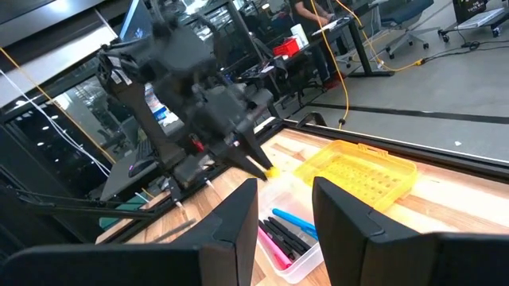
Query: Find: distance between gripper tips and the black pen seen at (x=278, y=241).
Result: 0.355 m.
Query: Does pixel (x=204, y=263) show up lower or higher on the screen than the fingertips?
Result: Lower.
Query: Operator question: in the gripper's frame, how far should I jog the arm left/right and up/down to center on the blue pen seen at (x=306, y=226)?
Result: Right 0.065 m / down 0.220 m.
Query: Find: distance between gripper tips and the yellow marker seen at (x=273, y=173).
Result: 0.263 m.
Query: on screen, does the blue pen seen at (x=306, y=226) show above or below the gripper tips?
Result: Below.
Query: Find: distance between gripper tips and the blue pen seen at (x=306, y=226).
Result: 0.338 m.
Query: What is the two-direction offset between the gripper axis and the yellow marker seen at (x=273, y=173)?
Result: Right 0.008 m / down 0.116 m.
